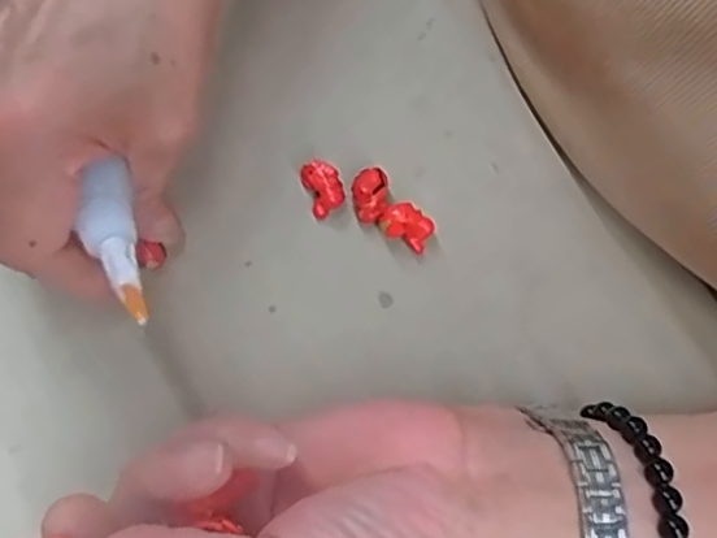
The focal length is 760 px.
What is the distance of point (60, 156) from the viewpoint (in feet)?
0.70

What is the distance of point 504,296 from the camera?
0.944 ft

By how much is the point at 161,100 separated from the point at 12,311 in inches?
4.39

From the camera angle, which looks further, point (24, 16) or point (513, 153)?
point (513, 153)

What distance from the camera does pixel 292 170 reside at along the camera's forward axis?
292 millimetres

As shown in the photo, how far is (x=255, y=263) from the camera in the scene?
28.6 centimetres

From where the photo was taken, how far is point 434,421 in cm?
22.5

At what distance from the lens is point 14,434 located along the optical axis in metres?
0.27

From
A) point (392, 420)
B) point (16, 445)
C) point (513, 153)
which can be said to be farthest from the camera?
point (513, 153)

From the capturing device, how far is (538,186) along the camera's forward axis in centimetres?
29.6

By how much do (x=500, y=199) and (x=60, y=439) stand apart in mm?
187

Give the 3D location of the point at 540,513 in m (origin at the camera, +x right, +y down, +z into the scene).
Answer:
(0.050, 0.067, 0.208)

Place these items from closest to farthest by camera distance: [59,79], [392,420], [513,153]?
[59,79]
[392,420]
[513,153]

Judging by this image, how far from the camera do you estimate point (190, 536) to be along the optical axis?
0.19 m

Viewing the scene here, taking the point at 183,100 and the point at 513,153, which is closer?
the point at 183,100

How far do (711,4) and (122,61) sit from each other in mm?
167

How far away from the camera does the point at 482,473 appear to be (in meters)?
0.21

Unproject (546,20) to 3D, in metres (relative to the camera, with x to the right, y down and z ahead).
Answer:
(0.067, -0.088, 0.269)

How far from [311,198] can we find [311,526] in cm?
13.6

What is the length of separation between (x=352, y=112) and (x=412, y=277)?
0.230 feet

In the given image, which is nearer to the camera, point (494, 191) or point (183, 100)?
point (183, 100)

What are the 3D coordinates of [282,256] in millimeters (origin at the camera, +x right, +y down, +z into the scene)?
(-29, -5, 288)

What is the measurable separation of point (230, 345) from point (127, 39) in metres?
0.11
